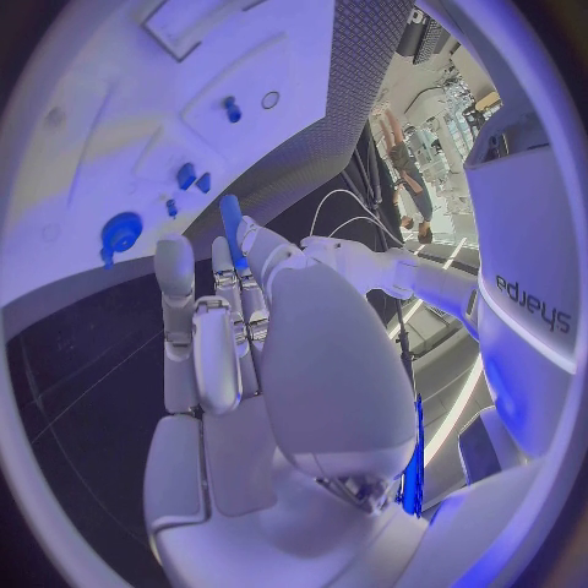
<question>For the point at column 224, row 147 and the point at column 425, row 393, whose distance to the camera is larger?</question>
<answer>point at column 425, row 393</answer>
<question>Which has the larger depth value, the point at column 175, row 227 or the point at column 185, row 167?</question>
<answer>point at column 175, row 227</answer>
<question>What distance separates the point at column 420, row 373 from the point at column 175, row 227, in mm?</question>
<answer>3909</answer>
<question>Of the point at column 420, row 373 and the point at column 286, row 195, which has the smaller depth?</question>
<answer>point at column 286, row 195</answer>
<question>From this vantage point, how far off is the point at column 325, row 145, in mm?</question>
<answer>316</answer>
